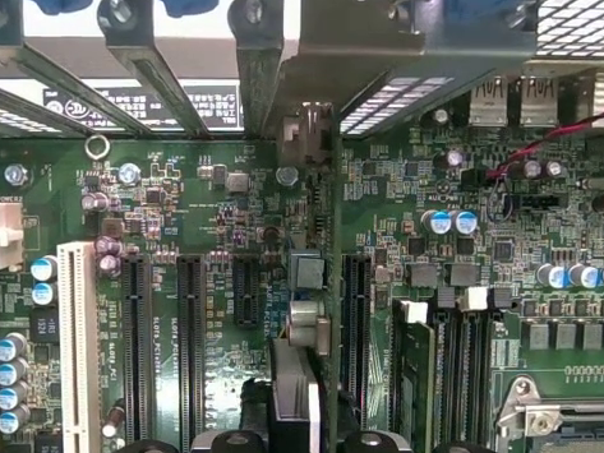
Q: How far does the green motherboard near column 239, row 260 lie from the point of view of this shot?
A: 0.184 m.
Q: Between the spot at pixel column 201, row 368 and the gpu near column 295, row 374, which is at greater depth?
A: The spot at pixel column 201, row 368.
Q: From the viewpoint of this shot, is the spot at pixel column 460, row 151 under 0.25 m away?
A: Yes.
